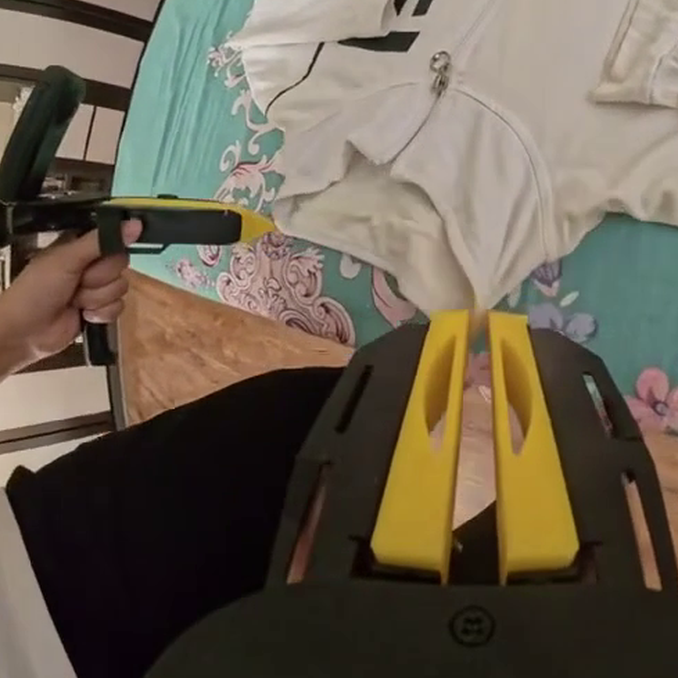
From the look of it, the surface at [423, 656] is 0.042 m from the camera.
The surface at [333, 624] and the surface at [641, 639] sit about 0.044 m from each other.
The surface at [528, 603] and the surface at [466, 601] sit about 0.009 m from each other.
The vector from the surface at [452, 650] to the surface at [423, 656] has a length of 0.004 m.
